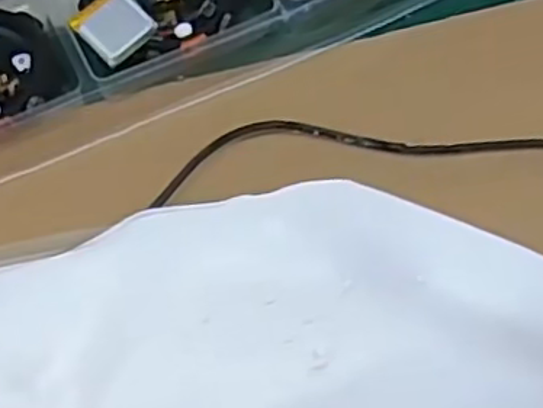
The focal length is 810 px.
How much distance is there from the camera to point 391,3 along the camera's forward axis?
0.30 m

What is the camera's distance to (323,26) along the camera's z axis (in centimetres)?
28.9

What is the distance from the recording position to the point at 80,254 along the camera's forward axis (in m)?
0.25

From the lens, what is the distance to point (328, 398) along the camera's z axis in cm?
23.7

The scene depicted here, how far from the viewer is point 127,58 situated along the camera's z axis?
0.898 feet

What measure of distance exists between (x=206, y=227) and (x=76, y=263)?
4.2 cm

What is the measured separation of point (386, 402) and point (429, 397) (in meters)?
0.01

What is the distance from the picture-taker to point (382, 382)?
23.7cm

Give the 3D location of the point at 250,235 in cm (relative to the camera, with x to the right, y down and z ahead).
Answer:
(-0.7, 1.0, 25.1)

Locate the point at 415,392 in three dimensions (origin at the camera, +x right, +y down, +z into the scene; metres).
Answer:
(0.042, 0.055, 0.235)

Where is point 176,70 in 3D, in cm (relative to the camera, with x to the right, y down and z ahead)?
(-3.3, -4.5, 27.8)

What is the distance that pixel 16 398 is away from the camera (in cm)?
22.7

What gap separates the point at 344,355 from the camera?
240 mm

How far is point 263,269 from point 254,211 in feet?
0.06

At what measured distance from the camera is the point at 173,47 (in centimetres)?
27.9
